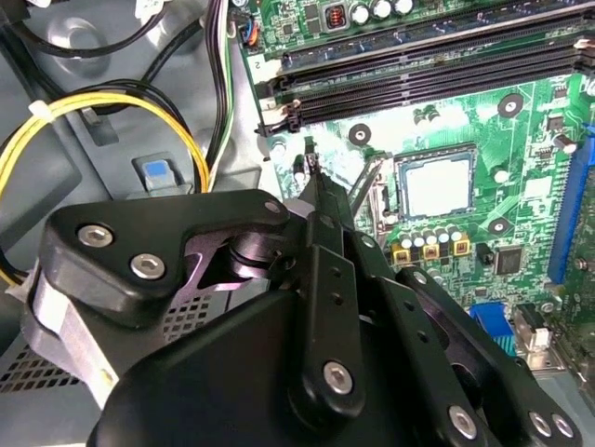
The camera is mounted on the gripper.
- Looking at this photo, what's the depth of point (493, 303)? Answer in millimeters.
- About 257 mm.
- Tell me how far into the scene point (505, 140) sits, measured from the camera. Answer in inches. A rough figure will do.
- About 8 in.
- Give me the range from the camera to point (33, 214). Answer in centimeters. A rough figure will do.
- About 17 cm.
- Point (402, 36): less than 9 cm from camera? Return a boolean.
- False
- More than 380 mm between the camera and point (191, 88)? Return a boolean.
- False
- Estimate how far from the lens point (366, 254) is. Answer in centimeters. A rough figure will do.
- About 12 cm.
